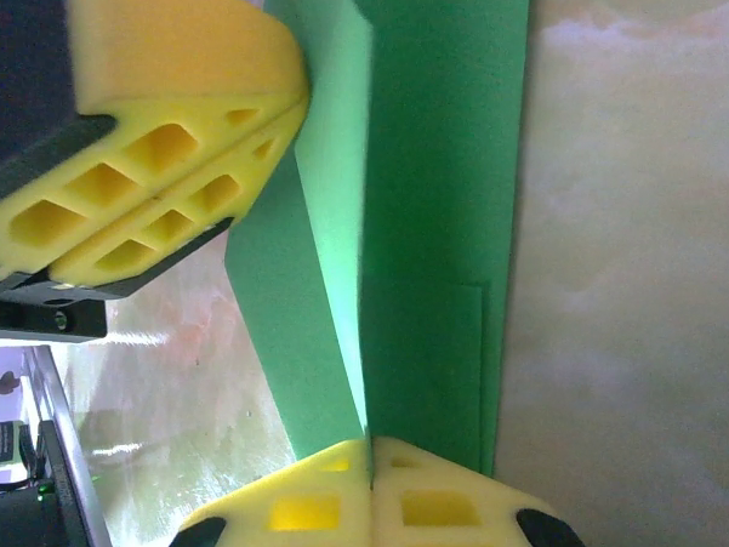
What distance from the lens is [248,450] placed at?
149 mm

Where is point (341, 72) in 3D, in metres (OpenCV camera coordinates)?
(-0.004, -0.035, 0.083)

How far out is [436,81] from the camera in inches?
3.65

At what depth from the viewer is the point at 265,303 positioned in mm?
137

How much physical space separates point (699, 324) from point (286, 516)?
0.064 meters

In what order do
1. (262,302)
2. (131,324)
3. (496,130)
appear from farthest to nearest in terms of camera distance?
(131,324)
(262,302)
(496,130)

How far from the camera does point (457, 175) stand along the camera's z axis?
0.091m

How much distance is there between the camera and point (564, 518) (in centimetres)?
7.4

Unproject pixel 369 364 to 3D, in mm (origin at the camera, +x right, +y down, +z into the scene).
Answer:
(1, 20, 103)

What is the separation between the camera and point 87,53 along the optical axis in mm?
63

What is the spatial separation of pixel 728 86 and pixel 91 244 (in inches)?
4.11

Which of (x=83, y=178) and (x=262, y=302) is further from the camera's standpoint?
(x=262, y=302)

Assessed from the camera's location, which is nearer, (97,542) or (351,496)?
(351,496)

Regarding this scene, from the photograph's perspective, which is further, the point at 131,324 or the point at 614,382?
the point at 131,324

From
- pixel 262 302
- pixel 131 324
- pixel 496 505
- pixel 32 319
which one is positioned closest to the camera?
pixel 496 505

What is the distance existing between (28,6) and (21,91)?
0.013 metres

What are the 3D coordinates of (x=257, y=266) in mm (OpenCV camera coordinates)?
(-31, -2, 138)

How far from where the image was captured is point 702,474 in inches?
2.39

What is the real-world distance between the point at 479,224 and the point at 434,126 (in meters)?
0.022

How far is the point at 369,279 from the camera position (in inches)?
4.08

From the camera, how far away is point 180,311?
0.198 meters

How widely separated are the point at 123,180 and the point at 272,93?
0.029m

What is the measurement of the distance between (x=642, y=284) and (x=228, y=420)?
0.136 m
